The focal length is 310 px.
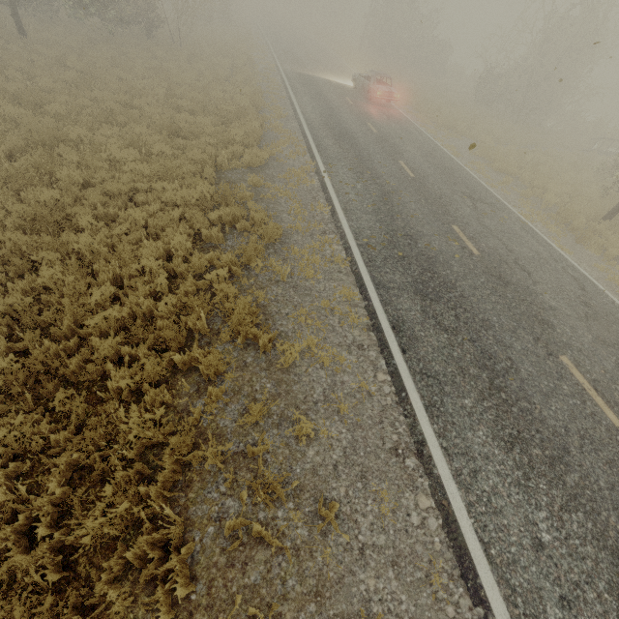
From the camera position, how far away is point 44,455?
163 inches

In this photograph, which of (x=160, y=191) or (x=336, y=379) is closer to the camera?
(x=336, y=379)

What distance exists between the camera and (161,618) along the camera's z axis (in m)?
3.08

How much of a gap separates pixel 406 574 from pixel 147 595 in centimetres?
297

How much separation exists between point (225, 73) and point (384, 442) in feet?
73.9

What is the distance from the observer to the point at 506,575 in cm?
377

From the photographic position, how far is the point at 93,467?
13.6 feet

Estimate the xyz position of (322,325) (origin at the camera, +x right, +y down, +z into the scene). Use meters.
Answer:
(0.27, 0.33, 6.32)

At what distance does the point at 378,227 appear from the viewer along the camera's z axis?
356 inches

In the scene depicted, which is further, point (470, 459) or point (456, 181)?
point (456, 181)

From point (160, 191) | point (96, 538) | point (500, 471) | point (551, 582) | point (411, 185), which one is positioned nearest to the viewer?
point (96, 538)

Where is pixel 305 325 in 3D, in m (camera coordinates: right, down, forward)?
(-0.09, 0.32, 6.25)

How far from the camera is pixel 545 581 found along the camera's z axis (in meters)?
3.77

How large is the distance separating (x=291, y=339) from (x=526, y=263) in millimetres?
7527

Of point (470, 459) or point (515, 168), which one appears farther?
point (515, 168)

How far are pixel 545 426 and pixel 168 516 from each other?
593 cm

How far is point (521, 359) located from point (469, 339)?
1045 mm

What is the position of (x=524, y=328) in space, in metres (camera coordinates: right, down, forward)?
(4.79, 0.42, 6.89)

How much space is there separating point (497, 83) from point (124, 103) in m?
27.8

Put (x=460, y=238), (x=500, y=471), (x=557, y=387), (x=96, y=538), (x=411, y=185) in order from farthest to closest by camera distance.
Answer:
1. (x=411, y=185)
2. (x=460, y=238)
3. (x=557, y=387)
4. (x=500, y=471)
5. (x=96, y=538)
